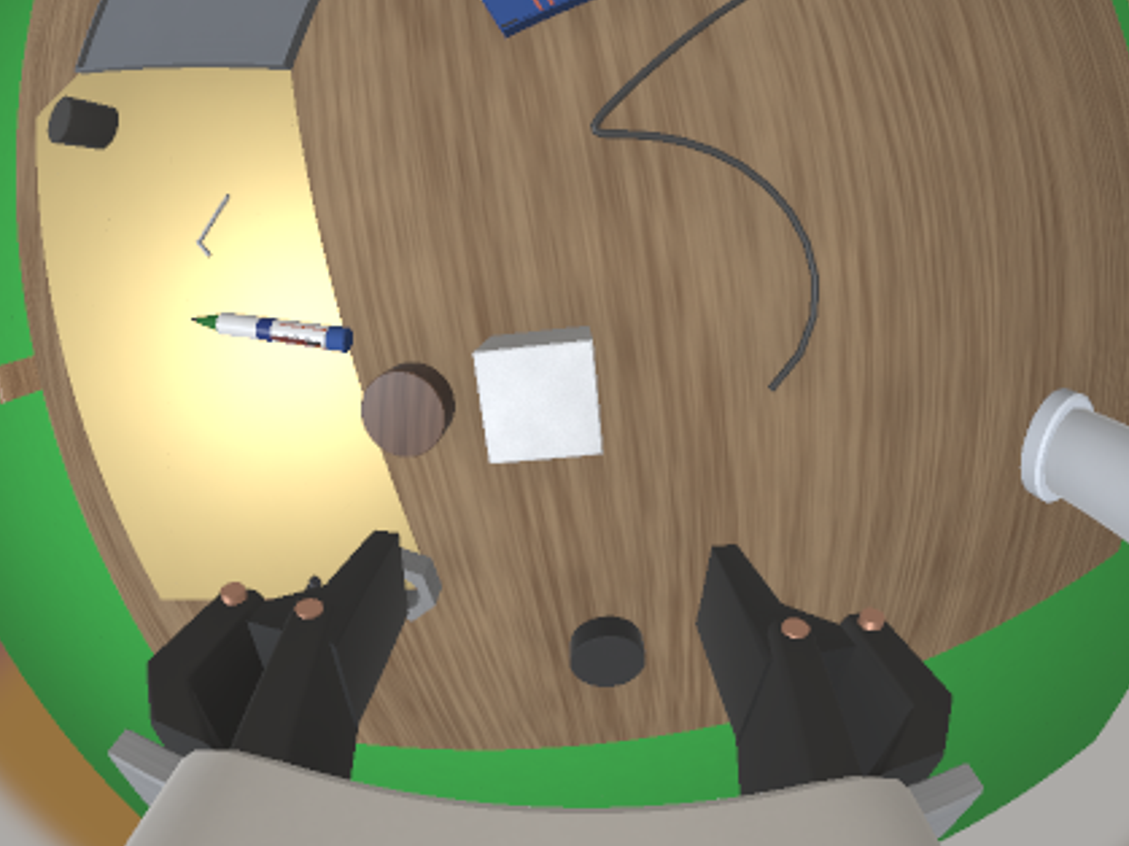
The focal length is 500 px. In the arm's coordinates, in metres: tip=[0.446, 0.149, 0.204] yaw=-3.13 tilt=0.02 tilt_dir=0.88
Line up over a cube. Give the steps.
Cube: pixel (540, 394)
Where the gripper would land: (563, 419)
Error right in the picture ≈ -0.011 m
Error up in the picture ≈ 0.010 m
Picture right, in the arm's axes = (cos(yaw), sin(yaw)) = (cos(-3.13), sin(-3.13)) = (-1.000, -0.012)
Picture up, in the arm's axes = (-sin(yaw), cos(yaw)) = (0.012, -1.000)
Move = error right * picture right + error up * picture up = -0.011 * (-1.000, -0.012) + 0.010 * (0.012, -1.000) = (0.011, -0.010) m
Target = tip + move = (0.446, 0.149) + (0.011, -0.010) = (0.457, 0.139) m
Distance to move = sqrt(0.011^2 + (-0.010)^2) = 0.015 m
Lined up before moving (within 0.02 m)? 0.015 < 0.02, so yes
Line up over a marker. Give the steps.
Marker: pixel (281, 330)
Where the gripper would land: (563, 419)
Error right in the picture ≈ -0.157 m
Error up in the picture ≈ 0.030 m
Picture right, in the arm's axes = (cos(yaw), sin(yaw)) = (cos(-3.13), sin(-3.13)) = (-1.000, -0.012)
Picture up, in the arm's axes = (-sin(yaw), cos(yaw)) = (0.012, -1.000)
Move = error right * picture right + error up * picture up = -0.157 * (-1.000, -0.012) + 0.030 * (0.012, -1.000) = (0.157, -0.028) m
Target = tip + move = (0.446, 0.149) + (0.157, -0.028) = (0.603, 0.121) m
Distance to move = sqrt(0.157^2 + (-0.028)^2) = 0.159 m
Lined up before moving (within 0.02 m)? 0.159 >= 0.02, so no
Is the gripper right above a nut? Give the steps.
Nut: pixel (424, 577)
Where the gripper would land: (563, 419)
Error right in the picture ≈ -0.077 m
Error up in the picture ≈ -0.112 m
Picture right, in the arm's axes = (cos(yaw), sin(yaw)) = (cos(-3.13), sin(-3.13)) = (-1.000, -0.012)
Picture up, in the arm's axes = (-sin(yaw), cos(yaw)) = (0.012, -1.000)
Move = error right * picture right + error up * picture up = -0.077 * (-1.000, -0.012) + (-0.112) * (0.012, -1.000) = (0.076, 0.113) m
Target = tip + move = (0.446, 0.149) + (0.076, 0.113) = (0.522, 0.262) m
Distance to move = sqrt(0.076^2 + 0.113^2) = 0.136 m
Lined up (within 0.02 m)? 0.136 >= 0.02, so no
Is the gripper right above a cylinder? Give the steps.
Cylinder: pixel (408, 408)
Where the gripper would land: (563, 419)
Error right in the picture ≈ -0.078 m
Error up in the picture ≈ -0.007 m (measured parallel to the ground, though from here the point appears above the landing spot)
Picture right, in the arm's axes = (cos(yaw), sin(yaw)) = (cos(-3.13), sin(-3.13)) = (-1.000, -0.012)
Picture up, in the arm's axes = (-sin(yaw), cos(yaw)) = (0.012, -1.000)
Move = error right * picture right + error up * picture up = -0.078 * (-1.000, -0.012) + (-0.007) * (0.012, -1.000) = (0.078, 0.008) m
Target = tip + move = (0.446, 0.149) + (0.078, 0.008) = (0.524, 0.157) m
Distance to move = sqrt(0.078^2 + 0.008^2) = 0.078 m
Lined up (within 0.02 m)? 0.078 >= 0.02, so no
